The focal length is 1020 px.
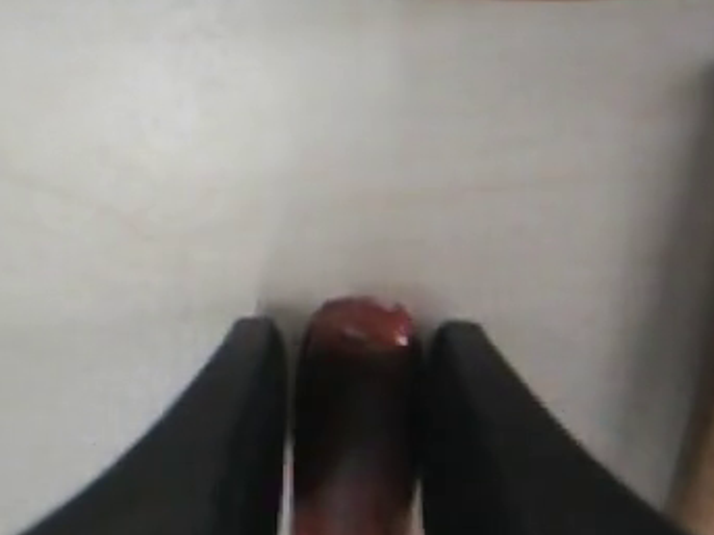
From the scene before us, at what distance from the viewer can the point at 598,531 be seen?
0.077 meters

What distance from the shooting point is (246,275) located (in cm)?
12.6

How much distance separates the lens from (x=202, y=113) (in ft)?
0.394

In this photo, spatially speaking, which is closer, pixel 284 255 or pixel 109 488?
pixel 109 488

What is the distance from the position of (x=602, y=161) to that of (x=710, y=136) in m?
0.012

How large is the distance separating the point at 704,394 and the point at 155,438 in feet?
0.219

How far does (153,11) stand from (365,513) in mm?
63

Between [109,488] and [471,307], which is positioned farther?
[471,307]

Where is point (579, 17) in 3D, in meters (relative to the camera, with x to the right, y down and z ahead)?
(0.025, -0.028, 0.112)

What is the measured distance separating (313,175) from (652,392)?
0.047m

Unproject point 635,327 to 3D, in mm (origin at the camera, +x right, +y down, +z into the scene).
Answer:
(32, 7, 122)

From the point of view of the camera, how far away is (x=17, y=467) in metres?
0.138

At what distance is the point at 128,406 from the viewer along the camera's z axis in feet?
0.436

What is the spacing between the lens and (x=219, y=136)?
0.121m

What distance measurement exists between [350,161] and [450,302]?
2.1 centimetres

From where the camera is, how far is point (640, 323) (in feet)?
0.400

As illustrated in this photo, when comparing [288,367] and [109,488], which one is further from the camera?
[288,367]

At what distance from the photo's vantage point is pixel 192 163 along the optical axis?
4.81 inches

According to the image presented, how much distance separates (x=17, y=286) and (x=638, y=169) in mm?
77

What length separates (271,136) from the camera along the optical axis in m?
0.120

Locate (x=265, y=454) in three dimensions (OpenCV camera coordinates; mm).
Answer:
(-10, 20, 115)
